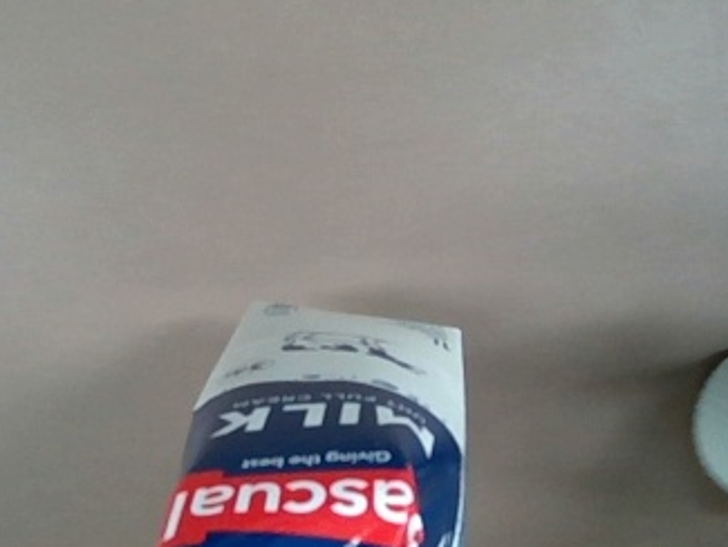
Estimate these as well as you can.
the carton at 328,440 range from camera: 15.9 centimeters
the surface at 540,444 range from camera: 39.0 centimeters
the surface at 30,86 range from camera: 35.8 centimeters
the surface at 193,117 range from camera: 36.5 centimeters
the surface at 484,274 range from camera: 38.1 centimeters
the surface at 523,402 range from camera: 38.7 centimeters
